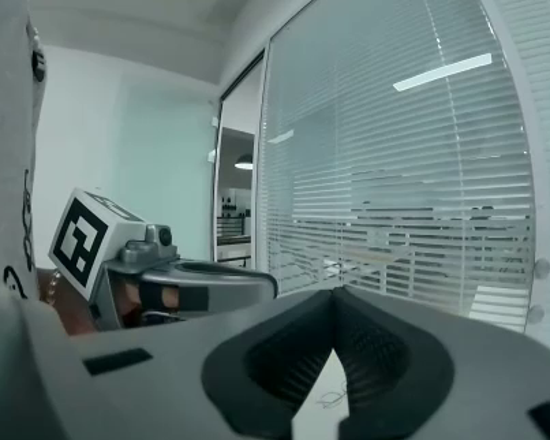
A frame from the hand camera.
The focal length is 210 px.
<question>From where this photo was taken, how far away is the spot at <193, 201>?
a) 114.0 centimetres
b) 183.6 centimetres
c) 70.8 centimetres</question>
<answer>b) 183.6 centimetres</answer>
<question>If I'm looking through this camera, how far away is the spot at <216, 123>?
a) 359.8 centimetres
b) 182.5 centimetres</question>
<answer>b) 182.5 centimetres</answer>
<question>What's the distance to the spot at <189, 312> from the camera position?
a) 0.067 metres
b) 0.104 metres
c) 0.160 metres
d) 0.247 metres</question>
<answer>c) 0.160 metres</answer>
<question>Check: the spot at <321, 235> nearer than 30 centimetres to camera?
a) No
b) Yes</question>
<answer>a) No</answer>
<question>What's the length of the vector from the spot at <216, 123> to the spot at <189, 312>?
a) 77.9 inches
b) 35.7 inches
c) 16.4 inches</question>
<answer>a) 77.9 inches</answer>
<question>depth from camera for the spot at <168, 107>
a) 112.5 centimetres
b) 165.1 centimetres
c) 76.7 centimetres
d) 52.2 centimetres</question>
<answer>b) 165.1 centimetres</answer>
